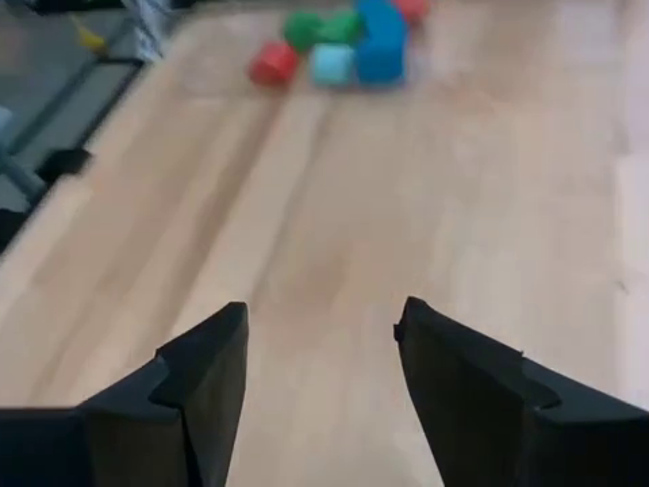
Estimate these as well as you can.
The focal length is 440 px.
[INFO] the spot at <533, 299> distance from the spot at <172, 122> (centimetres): 32.6
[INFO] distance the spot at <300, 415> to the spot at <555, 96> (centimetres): 27.6
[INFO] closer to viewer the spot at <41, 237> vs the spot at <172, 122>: spot at <41, 237>
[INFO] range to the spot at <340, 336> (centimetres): 24.8
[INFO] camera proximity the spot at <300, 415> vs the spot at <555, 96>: spot at <300, 415>
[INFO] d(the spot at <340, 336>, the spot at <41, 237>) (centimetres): 26.4
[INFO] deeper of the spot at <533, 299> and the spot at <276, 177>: spot at <276, 177>
